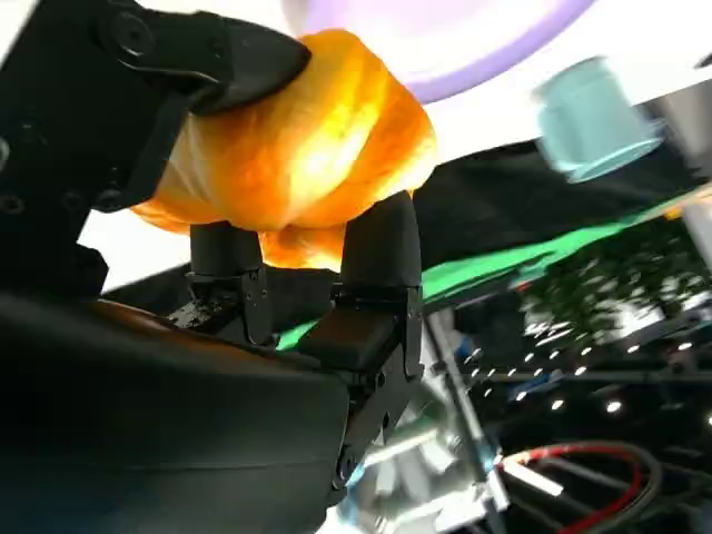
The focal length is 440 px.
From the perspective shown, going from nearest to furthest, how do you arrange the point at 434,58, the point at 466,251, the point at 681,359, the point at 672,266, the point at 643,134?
the point at 434,58, the point at 643,134, the point at 466,251, the point at 672,266, the point at 681,359

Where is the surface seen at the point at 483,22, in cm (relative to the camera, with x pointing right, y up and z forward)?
(8.2, 16.0, 27.7)

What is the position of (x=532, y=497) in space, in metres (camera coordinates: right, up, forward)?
(1.379, -1.778, 3.383)

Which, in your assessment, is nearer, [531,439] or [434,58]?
[434,58]

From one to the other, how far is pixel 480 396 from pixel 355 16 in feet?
14.360

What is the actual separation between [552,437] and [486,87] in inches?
179.82

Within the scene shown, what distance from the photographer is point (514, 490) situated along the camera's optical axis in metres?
3.488

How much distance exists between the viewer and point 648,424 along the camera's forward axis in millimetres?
3751

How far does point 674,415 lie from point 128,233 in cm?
453.6

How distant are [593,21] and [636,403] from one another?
15.140 feet

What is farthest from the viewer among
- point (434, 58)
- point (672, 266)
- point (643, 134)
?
point (672, 266)

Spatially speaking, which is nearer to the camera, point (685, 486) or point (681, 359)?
point (685, 486)

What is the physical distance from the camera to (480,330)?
11.070ft

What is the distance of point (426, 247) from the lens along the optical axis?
0.879 m

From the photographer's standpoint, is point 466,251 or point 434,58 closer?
point 434,58

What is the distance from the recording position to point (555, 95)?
40.6 centimetres

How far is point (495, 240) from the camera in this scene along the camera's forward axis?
887 mm

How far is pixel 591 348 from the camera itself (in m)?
4.314

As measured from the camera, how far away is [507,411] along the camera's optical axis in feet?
13.851

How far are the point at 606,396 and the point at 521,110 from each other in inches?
183.75

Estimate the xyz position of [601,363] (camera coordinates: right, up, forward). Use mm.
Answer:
(2511, -944, 4434)

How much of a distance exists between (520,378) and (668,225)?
1900mm

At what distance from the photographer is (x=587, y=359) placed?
14.661 ft
